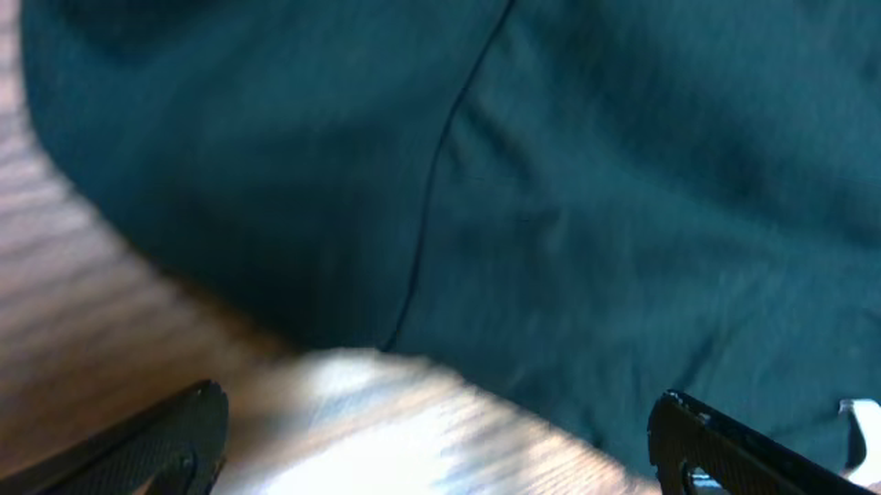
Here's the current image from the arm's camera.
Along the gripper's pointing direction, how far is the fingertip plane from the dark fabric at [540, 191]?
About 6.8cm.
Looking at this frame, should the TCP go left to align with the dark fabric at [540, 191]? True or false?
False.
